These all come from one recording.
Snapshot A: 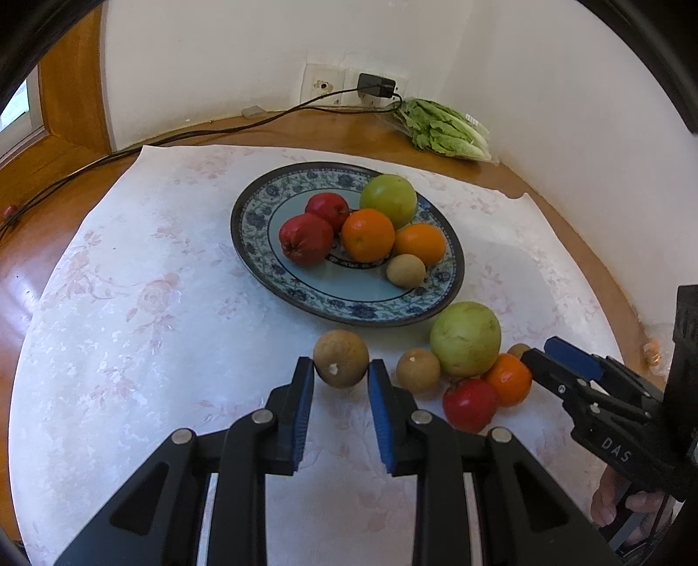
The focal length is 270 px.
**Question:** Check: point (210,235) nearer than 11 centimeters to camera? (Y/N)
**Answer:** N

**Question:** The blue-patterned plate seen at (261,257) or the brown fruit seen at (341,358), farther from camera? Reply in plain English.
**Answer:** The more distant is the blue-patterned plate.

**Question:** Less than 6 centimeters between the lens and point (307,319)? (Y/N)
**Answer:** N

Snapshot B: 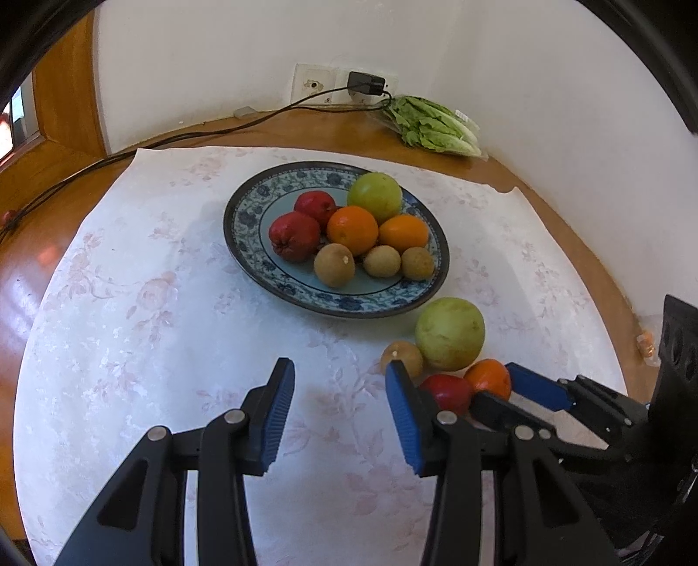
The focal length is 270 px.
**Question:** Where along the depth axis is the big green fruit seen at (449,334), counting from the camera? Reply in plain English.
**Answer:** Approximately 13.5 centimeters.

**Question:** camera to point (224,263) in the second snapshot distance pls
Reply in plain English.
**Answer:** Somewhere near 17.3 centimeters.

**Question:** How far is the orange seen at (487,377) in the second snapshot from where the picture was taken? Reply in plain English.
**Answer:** Estimated at 13.2 centimeters.

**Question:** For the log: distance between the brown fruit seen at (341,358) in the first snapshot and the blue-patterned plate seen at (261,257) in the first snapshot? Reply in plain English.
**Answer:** 8.5 centimeters

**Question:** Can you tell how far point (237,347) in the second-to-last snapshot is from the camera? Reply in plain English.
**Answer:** It's about 13.6 centimeters away.

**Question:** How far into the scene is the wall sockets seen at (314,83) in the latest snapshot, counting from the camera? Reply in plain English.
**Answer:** It's 37.5 centimeters away.

